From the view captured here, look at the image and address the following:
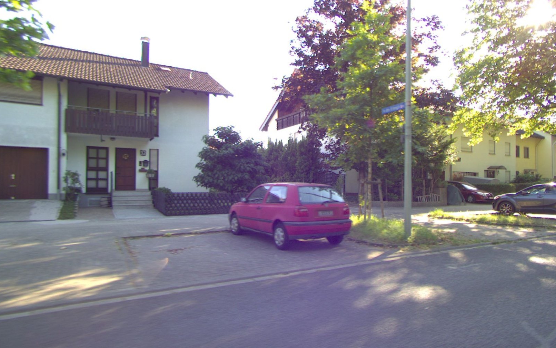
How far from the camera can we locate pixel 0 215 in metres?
11.4

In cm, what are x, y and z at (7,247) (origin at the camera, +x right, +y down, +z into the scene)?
(-549, 144, 700)

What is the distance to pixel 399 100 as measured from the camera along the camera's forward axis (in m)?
8.38

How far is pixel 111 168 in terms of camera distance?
55.9 feet

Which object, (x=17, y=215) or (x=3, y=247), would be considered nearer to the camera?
(x=3, y=247)

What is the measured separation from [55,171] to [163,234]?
8.98m

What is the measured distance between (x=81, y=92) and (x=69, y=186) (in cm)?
456

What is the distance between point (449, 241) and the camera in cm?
817

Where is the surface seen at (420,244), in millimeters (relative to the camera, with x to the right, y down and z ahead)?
(3244, 1543, 7645)

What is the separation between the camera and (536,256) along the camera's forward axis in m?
6.79

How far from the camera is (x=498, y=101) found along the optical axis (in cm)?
2183

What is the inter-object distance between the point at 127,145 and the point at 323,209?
13547mm

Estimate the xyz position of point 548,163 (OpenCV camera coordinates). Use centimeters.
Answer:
(3070, -109, 3793)

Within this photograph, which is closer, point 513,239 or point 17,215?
point 513,239

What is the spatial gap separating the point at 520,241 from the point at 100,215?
13.3m

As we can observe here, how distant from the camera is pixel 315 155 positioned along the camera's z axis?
23284 mm

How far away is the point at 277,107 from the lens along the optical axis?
109 ft

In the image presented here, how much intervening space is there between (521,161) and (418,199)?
25981 millimetres

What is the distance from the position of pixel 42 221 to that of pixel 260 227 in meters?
7.31

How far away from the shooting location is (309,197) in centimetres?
878

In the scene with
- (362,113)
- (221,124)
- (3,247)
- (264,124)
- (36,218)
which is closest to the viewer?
(3,247)

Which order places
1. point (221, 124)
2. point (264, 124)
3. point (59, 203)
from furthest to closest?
point (264, 124) → point (221, 124) → point (59, 203)

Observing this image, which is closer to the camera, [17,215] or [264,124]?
[17,215]
